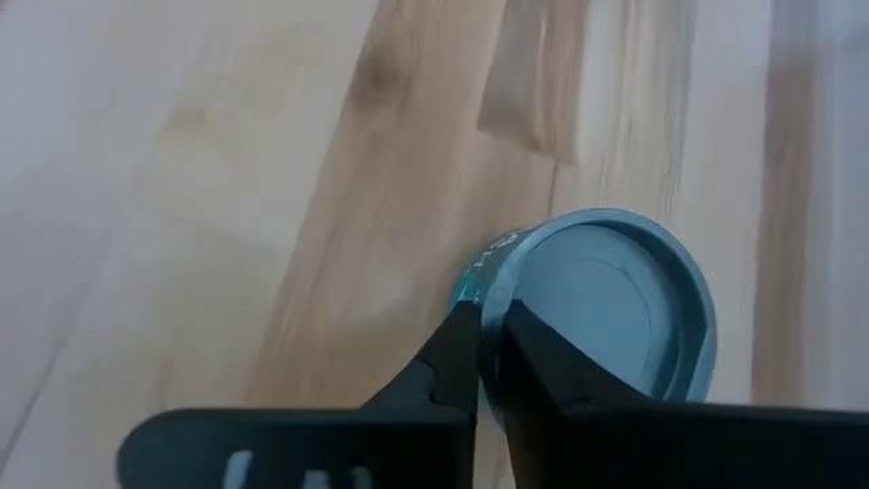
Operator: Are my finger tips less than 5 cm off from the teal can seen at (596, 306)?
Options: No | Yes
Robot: Yes
